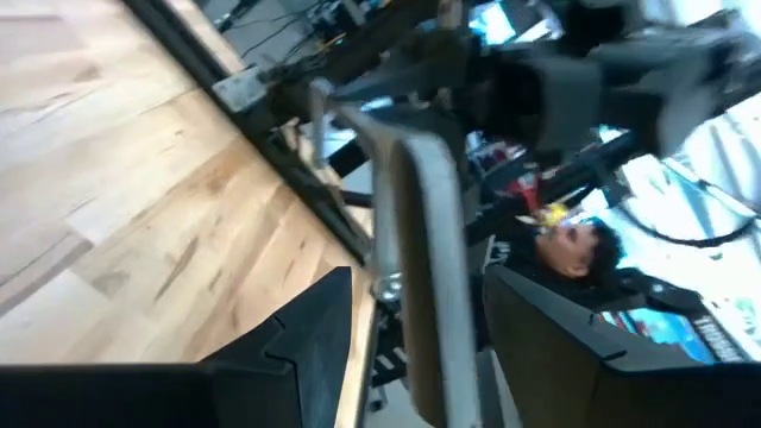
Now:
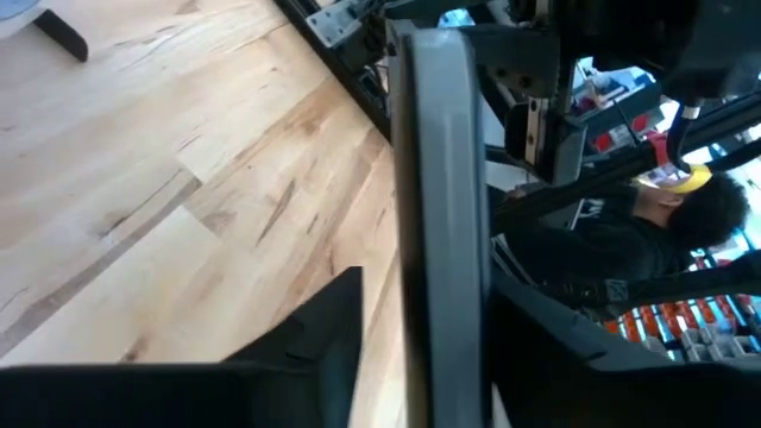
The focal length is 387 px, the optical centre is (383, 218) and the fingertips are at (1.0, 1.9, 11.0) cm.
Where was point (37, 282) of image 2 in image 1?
out of view
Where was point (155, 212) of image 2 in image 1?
[36, 277]
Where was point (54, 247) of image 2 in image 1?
out of view
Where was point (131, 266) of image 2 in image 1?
[4, 334]
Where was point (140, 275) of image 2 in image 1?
[13, 344]
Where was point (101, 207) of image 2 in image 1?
out of view
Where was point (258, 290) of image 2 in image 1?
[152, 351]
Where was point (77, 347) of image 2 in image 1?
out of view
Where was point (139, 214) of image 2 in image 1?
[18, 280]
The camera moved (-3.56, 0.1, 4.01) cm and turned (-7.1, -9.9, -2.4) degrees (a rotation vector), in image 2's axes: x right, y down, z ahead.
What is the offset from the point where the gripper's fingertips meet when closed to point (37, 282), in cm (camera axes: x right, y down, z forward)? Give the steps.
Same point in image 1: out of view, so can't triangulate
Depth by eye ≈ 22.7 cm
Right of the camera ≈ -20.6 cm
Down from the camera ≈ 3.8 cm
From the fingertips = (right, down, depth) - fingertips = (-20.6, 3.8, 22.7) - (1.0, 1.9, 11.0) = (-21.6, 1.9, 11.7) cm
Would closing now pinch that exact spot? no
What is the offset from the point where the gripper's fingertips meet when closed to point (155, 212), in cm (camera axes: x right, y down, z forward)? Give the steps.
Same point in image 1: (36, 277)
Lens distortion: small, but the shift is too small to rely on once the turn is undone
Depth by eye ≈ 29.8 cm
Right of the camera ≈ -17.8 cm
Down from the camera ≈ -0.5 cm
From the fingertips = (right, down, depth) - fingertips = (-17.8, -0.5, 29.8) - (1.0, 1.9, 11.0) = (-18.8, -2.4, 18.8) cm
Would closing now pinch that exact spot? no
